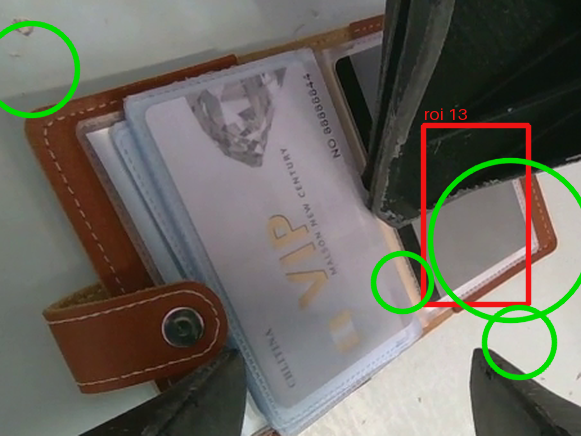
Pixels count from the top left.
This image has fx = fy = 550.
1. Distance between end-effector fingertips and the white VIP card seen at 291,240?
about 38mm
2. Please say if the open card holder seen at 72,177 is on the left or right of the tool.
left
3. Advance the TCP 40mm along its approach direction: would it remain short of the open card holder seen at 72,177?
no
